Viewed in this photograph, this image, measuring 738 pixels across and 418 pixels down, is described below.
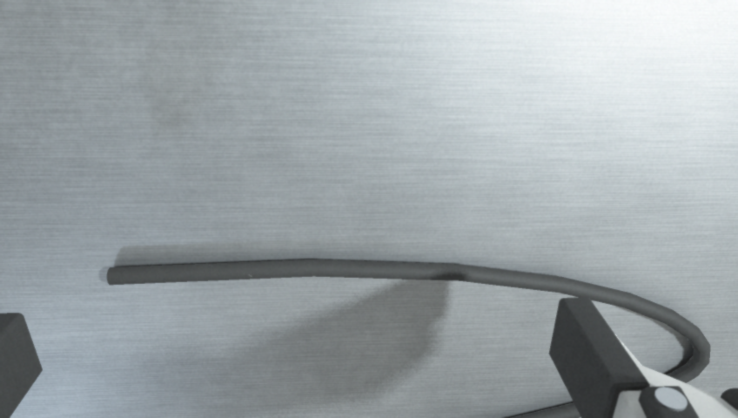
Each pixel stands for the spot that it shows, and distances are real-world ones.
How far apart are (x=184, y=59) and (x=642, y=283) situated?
0.13 m

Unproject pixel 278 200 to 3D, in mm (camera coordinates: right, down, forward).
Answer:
(-22, -2, 131)

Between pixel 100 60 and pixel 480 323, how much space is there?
0.12 m

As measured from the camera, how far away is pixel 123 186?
0.13m

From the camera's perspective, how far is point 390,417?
0.17 meters

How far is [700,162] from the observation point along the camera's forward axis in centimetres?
13.4

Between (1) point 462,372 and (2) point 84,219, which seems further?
(1) point 462,372

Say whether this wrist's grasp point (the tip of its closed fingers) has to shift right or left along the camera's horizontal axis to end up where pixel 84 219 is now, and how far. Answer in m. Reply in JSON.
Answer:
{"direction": "left", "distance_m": 0.054}

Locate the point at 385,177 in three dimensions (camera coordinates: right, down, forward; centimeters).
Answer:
(0.4, -0.8, 13.0)

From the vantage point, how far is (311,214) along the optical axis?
5.24 inches

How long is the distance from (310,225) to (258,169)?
0.063ft

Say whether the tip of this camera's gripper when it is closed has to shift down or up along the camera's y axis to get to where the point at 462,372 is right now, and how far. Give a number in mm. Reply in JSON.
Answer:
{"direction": "down", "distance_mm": 22}

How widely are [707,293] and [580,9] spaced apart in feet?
0.30

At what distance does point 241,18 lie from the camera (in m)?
0.11

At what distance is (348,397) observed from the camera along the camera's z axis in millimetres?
162

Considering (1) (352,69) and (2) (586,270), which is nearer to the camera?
(1) (352,69)

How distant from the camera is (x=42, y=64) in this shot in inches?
4.45

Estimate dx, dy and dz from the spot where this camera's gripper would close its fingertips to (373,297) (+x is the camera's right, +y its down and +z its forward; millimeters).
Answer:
(16, -2, 32)

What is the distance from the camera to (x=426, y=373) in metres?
0.16

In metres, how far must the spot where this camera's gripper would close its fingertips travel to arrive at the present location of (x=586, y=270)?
0.08

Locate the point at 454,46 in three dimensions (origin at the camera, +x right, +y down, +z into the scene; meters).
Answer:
(0.019, -0.035, 0.117)

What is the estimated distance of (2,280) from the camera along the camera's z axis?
0.445 ft

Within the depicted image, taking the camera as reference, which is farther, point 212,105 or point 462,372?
point 462,372

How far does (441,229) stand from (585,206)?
0.122 feet

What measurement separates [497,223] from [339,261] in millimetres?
42
